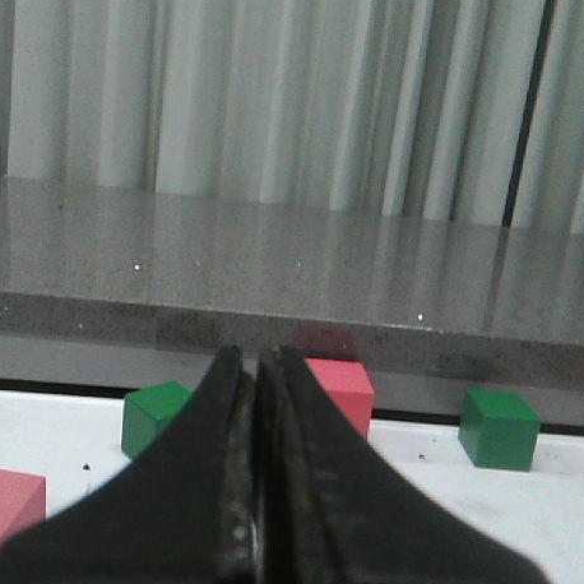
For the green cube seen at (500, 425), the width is 6.2 cm.
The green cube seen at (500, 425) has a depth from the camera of 52.1 cm.
